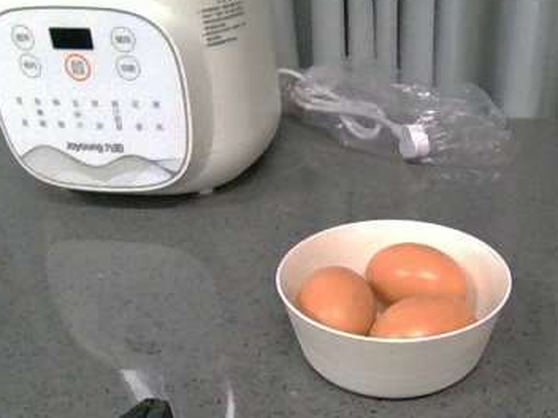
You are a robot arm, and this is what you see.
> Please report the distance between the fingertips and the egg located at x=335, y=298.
About 0.214m.
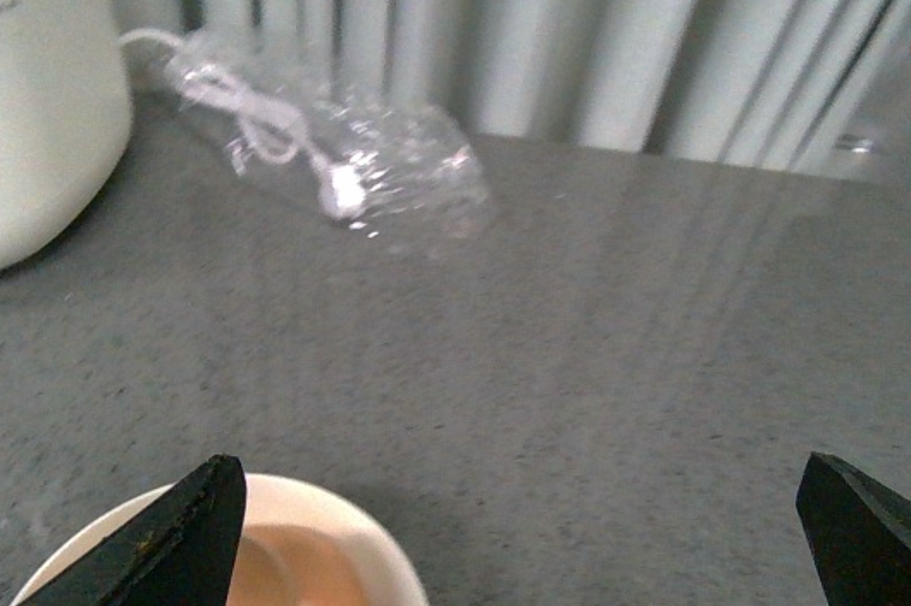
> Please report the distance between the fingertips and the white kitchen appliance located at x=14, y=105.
About 0.295m.
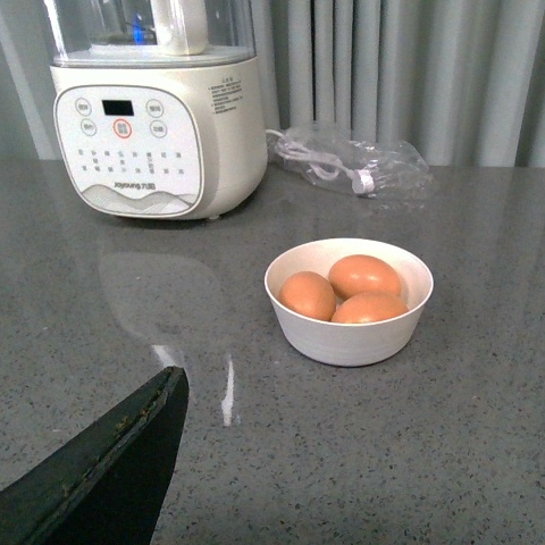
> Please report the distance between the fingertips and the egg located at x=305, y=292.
About 0.216m.
